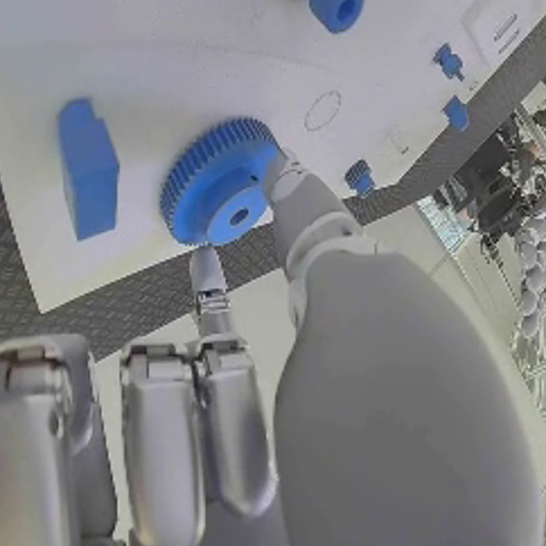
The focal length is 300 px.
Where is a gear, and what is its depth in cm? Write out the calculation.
Location: (217, 179)
Endpoints: (172, 235), (271, 136)
Apparent size = sqrt((271 - 172)**2 + (235 - 136)**2) = 140 px
Actual size ~ 5.5 cm
Distance = focal length * actual size / apparent size = 300 * 5.5 / 140 = 11.8 cm
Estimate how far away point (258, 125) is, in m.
0.123
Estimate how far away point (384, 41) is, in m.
0.127
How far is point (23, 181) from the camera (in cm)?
7.0
